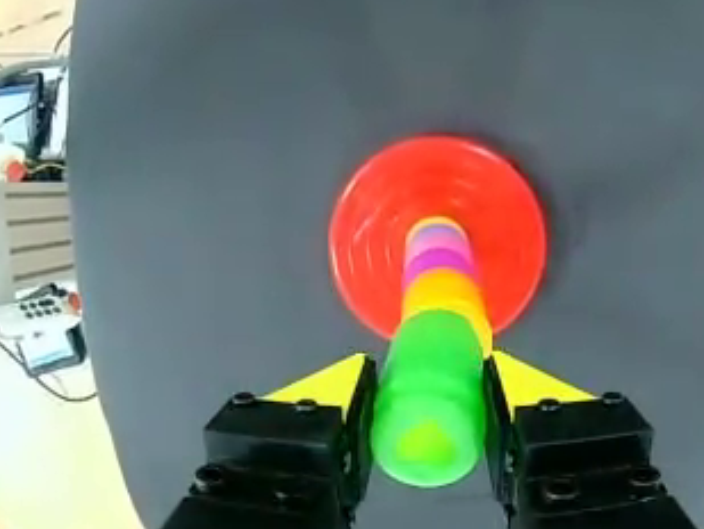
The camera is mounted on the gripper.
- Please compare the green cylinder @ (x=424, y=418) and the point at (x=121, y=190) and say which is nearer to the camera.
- The green cylinder @ (x=424, y=418)
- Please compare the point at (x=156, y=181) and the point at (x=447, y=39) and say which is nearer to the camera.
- The point at (x=447, y=39)
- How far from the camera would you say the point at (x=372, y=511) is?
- 43.3 cm
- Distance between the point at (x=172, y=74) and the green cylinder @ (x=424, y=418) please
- 41.5 cm
